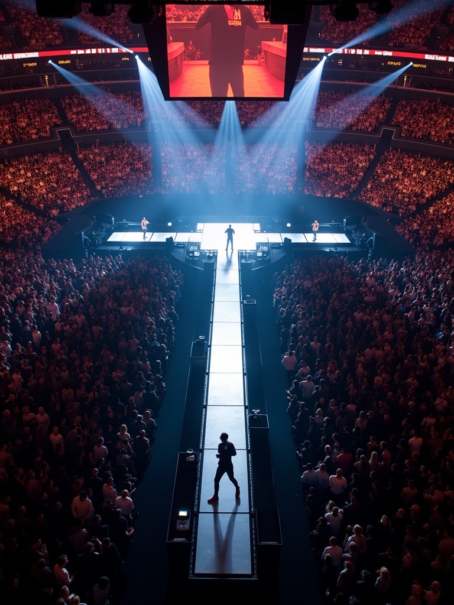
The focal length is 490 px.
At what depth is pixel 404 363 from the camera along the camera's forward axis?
446 inches

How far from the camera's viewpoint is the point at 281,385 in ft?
44.0

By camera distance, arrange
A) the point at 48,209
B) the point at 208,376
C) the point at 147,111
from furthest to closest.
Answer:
the point at 147,111 > the point at 48,209 > the point at 208,376

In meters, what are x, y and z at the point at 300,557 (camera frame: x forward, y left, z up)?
(8.65, -1.30, -4.53)

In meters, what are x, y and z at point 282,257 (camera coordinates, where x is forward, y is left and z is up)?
(21.08, -2.39, 1.96)

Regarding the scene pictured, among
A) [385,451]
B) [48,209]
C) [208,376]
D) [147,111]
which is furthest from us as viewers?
[147,111]

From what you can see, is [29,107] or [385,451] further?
[29,107]

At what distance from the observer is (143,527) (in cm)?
922

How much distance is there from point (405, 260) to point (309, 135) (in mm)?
15164

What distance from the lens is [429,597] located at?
649 centimetres

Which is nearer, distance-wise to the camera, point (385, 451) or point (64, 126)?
point (385, 451)

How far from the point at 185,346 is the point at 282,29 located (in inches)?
358

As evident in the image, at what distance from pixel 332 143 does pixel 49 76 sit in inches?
690

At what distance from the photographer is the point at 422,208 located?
82.0 feet

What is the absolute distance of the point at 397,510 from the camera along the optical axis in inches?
322

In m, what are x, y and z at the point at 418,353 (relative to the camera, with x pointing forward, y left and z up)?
(11.74, -4.62, -1.22)

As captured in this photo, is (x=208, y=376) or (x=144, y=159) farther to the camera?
(x=144, y=159)

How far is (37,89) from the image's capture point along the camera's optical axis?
28.4 m

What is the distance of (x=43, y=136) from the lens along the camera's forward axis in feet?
92.5

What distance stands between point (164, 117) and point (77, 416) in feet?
83.1

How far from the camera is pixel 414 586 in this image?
21.2ft

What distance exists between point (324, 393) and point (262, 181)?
2164 centimetres

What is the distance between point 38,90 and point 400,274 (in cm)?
2348
